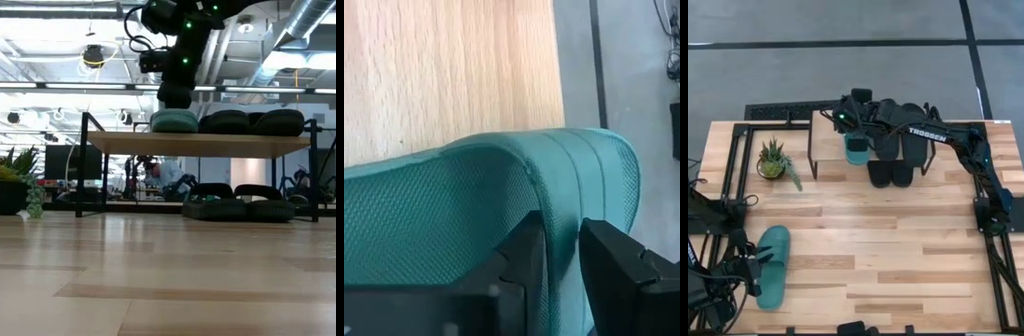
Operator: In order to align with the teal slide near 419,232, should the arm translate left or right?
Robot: I'm going with left.
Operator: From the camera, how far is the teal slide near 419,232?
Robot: About 114 mm.
